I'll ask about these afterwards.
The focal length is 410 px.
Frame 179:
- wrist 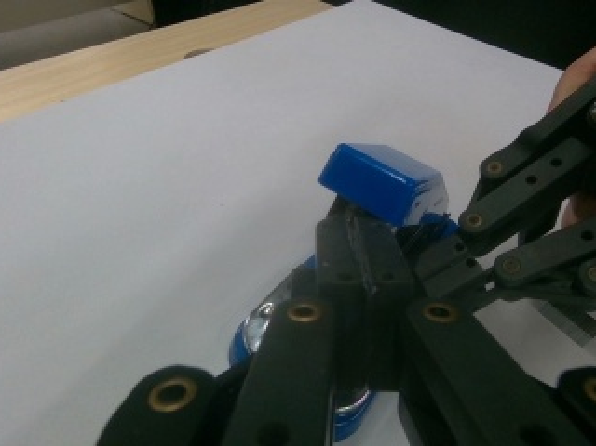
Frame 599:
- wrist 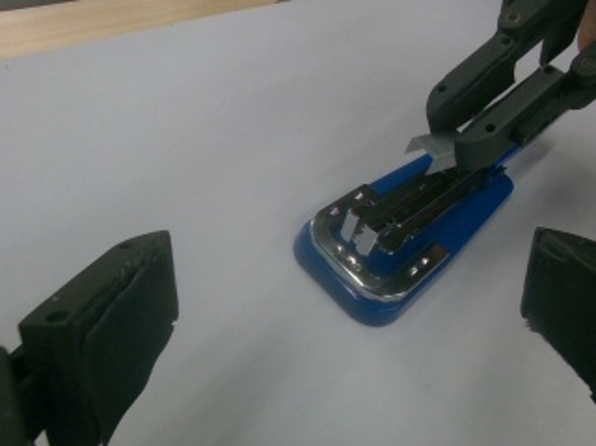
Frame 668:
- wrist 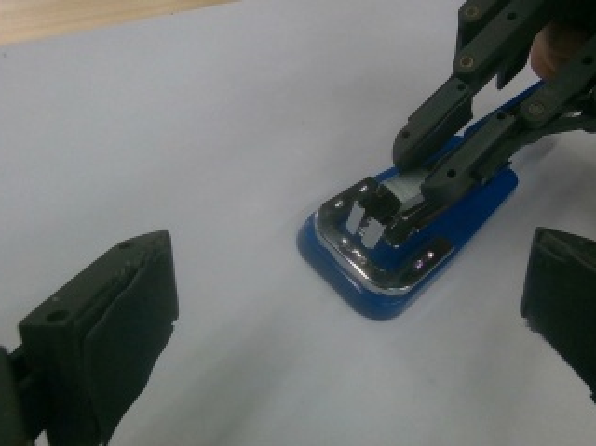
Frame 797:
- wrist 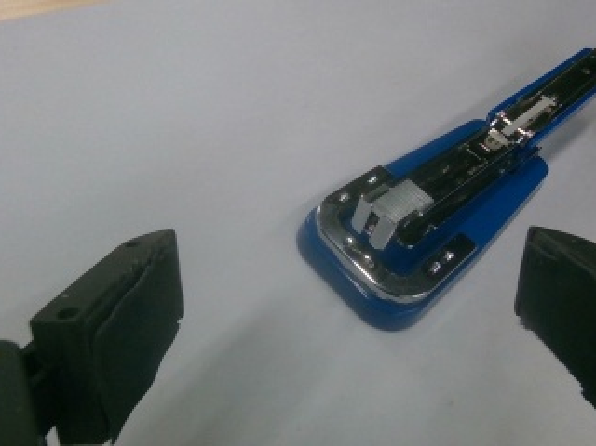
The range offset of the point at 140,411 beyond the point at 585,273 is 0.048 meters.
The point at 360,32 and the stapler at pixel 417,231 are 0.190 meters apart.
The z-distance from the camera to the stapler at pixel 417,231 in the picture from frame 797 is 0.142 meters.
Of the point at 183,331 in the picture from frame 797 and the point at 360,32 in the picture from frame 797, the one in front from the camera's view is the point at 183,331 in the picture from frame 797.
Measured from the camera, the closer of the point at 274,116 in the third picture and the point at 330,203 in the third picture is the point at 330,203 in the third picture.
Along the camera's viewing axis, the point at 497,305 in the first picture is 0.196 meters out.
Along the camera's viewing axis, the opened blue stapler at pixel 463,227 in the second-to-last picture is 0.194 meters out.
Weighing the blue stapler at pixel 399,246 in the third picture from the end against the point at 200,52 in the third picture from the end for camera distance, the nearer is the blue stapler at pixel 399,246 in the third picture from the end.
